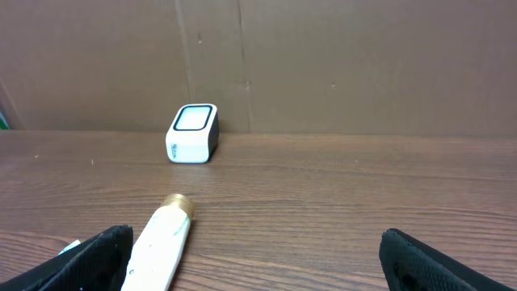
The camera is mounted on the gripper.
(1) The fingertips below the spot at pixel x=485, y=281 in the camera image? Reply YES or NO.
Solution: NO
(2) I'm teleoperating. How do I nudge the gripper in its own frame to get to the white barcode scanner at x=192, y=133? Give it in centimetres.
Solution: left by 13.0, down by 12.7 and forward by 41.2
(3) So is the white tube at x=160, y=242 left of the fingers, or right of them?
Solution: left
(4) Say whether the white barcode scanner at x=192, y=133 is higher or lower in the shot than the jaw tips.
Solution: higher
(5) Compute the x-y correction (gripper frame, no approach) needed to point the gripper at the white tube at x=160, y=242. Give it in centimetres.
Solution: left by 11.1 and down by 15.6
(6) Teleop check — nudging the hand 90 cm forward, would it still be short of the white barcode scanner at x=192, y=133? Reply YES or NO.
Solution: NO
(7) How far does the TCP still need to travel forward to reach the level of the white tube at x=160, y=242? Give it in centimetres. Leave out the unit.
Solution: 15.3
